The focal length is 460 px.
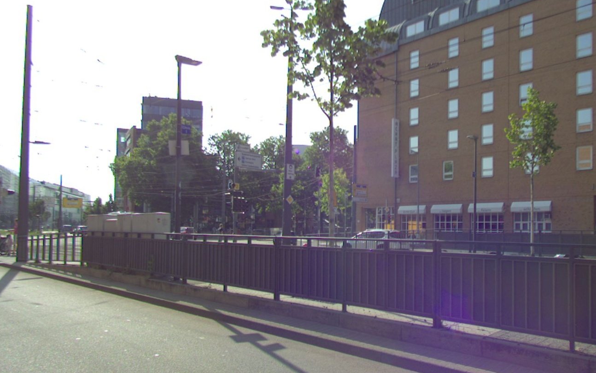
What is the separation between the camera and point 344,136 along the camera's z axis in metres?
80.1

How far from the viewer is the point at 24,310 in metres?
8.58

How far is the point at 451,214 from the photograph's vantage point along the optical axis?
131 ft

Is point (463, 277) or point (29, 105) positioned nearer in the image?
point (463, 277)

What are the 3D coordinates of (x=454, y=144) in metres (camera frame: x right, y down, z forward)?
(14.28, -3.76, 40.91)

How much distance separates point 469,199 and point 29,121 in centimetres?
3255

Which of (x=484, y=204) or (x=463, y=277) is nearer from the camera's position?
(x=463, y=277)

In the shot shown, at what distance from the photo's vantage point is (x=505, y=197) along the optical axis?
36617 mm

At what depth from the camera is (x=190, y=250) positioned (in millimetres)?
9034

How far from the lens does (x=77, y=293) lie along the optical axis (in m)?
10.6

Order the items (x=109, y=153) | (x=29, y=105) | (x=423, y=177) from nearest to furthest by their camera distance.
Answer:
(x=29, y=105) → (x=109, y=153) → (x=423, y=177)

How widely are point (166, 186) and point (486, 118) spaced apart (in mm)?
56289

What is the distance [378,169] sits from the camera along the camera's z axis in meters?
47.7

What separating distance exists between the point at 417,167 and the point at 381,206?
5.72 metres

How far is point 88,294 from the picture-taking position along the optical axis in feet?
33.6

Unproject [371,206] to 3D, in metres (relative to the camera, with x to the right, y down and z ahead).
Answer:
(7.80, 2.05, 48.15)

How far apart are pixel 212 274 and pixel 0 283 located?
7612 millimetres

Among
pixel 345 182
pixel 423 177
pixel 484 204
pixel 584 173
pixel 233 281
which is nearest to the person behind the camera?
pixel 233 281

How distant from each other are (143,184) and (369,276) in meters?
79.4

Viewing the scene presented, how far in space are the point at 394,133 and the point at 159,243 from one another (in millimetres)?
37941

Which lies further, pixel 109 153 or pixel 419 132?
pixel 419 132

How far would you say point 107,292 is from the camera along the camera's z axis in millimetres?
10212

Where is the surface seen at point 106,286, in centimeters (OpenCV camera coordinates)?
(-426, 219, 1066)
